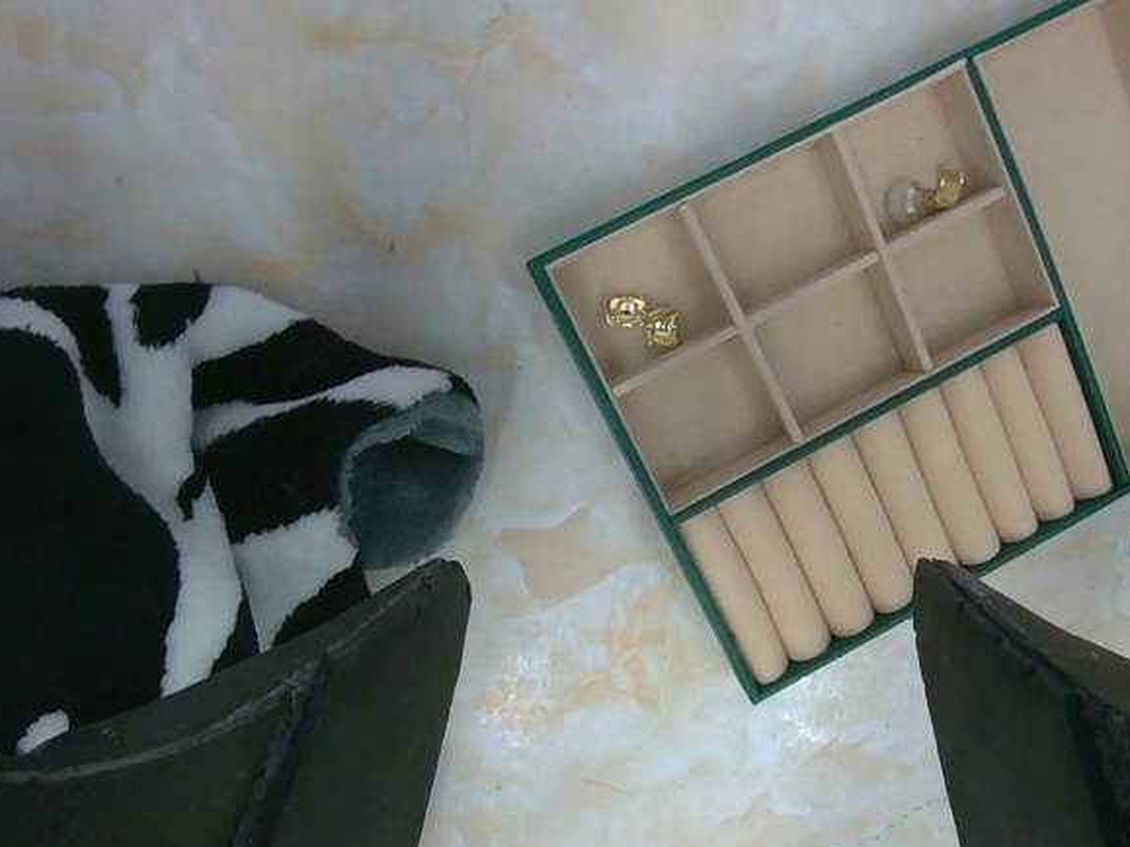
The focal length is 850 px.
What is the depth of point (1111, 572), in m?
0.316
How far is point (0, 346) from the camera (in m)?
0.173
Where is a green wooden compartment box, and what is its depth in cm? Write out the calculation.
Pixel: (945, 369)
Endpoints: (834, 113), (1047, 539)
Span in the image = √((1047 − 834)² + (539 − 113)²) = 476 px
Physical span ≈ 15.6 cm
Depth = focal length × physical span ÷ span in the image = 850 × 15.6 ÷ 476 = 27.9 cm
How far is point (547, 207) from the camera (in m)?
0.260
